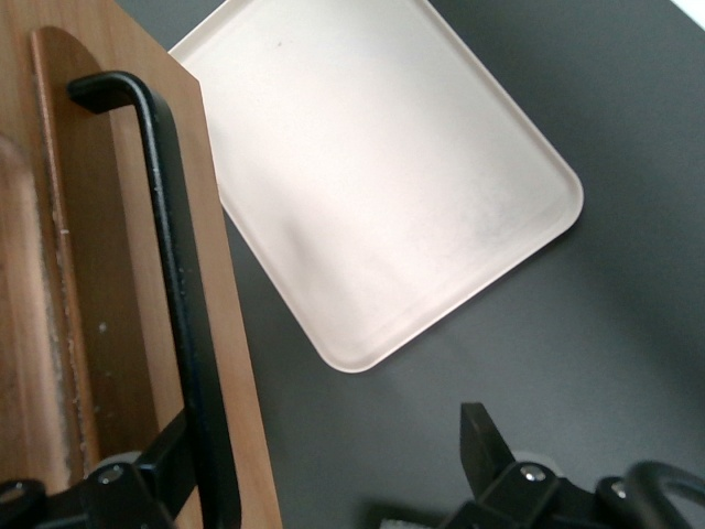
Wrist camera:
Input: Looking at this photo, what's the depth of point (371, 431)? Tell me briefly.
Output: Somewhere near 0.392 m.
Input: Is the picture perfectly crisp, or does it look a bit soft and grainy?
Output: A bit soft and grainy
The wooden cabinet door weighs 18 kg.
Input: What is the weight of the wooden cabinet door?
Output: 18 kg
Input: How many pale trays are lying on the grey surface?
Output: One
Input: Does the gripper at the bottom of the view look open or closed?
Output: The gripper looks open, with its two black fingers spread well apart.
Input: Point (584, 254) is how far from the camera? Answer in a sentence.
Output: That's 0.366 m.
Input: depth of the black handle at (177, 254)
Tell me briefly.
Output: About 0.136 m from the camera.
